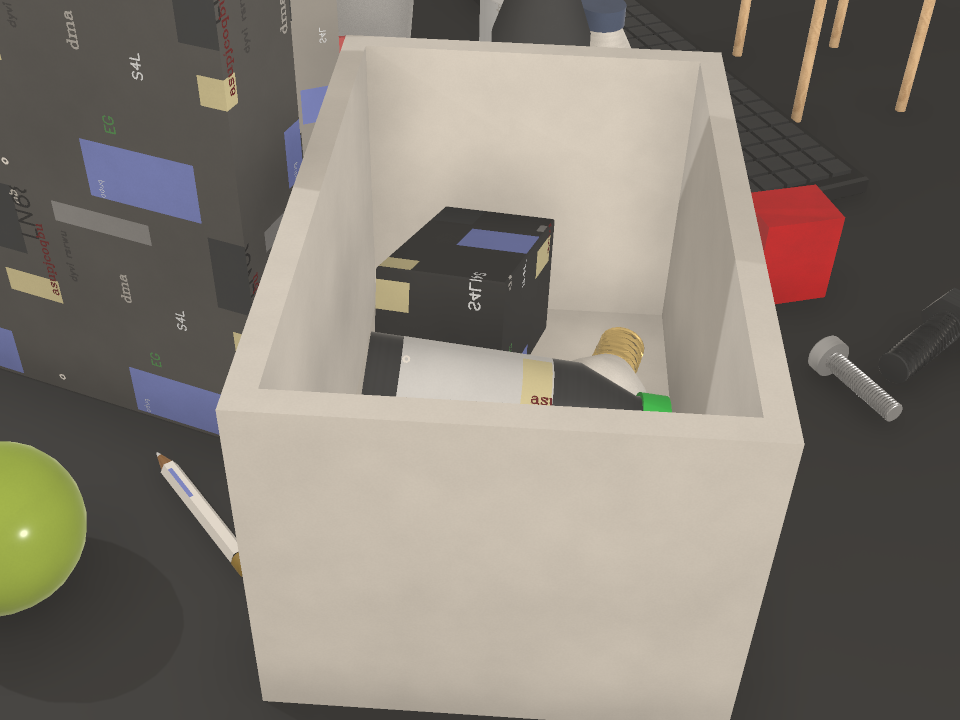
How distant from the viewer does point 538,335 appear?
67.2cm

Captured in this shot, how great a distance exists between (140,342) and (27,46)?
161 millimetres

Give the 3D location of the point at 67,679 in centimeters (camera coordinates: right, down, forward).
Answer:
(-18.1, 14.0, 52.2)

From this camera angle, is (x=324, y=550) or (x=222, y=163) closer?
(x=324, y=550)

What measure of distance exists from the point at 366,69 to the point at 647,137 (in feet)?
0.514

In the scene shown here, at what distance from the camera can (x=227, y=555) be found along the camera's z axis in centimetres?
57.0

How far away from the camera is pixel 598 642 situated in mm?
475

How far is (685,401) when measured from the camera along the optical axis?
1.981 ft

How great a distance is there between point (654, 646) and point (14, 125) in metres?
0.374

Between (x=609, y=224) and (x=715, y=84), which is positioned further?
(x=609, y=224)

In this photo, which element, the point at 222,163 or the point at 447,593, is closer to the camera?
the point at 447,593

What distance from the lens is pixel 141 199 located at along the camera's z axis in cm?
55.4

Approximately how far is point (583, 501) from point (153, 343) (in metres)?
0.286

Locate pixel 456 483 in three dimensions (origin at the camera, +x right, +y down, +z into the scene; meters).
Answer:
(-0.008, 0.044, 0.422)

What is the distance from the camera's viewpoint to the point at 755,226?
50.2 centimetres

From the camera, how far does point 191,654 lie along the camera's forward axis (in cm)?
53.3

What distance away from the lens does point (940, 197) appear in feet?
2.775
